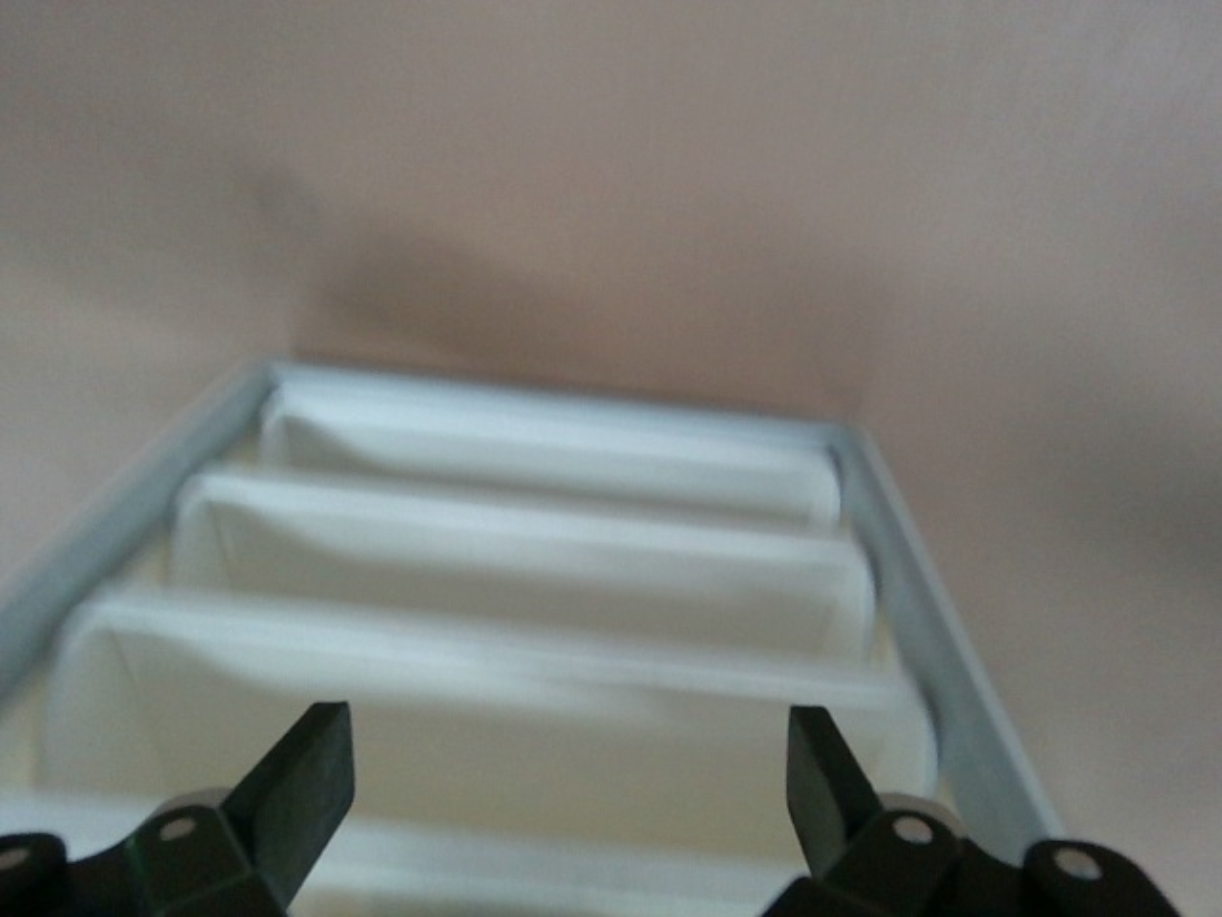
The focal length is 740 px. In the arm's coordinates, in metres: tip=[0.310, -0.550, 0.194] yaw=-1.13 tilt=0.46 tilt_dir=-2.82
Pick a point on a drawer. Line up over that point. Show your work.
Drawer: pixel (573, 856)
Where the gripper would land: (617, 373)
Gap right in the image: about 0.000 m
Gap up in the image: about -0.035 m
Image right, in the arm's axes = (cos(yaw), sin(yaw)) = (cos(-1.13), sin(-1.13)) = (0.427, -0.904)
Image up, in the arm's axes = (-sin(yaw), cos(yaw)) = (0.904, 0.427)
Move = gap right * image right + gap up * image up = 0.000 * (0.427, -0.904) + (-0.035) * (0.904, 0.427) = (-0.032, -0.015) m
Goal = tip + move = (0.310, -0.550) + (-0.032, -0.015) = (0.278, -0.565) m
Length of the move = sqrt((-0.032)^2 + (-0.015)^2) = 0.035 m
Lined up already (within 0.02 m)? 0.035 >= 0.02, so no
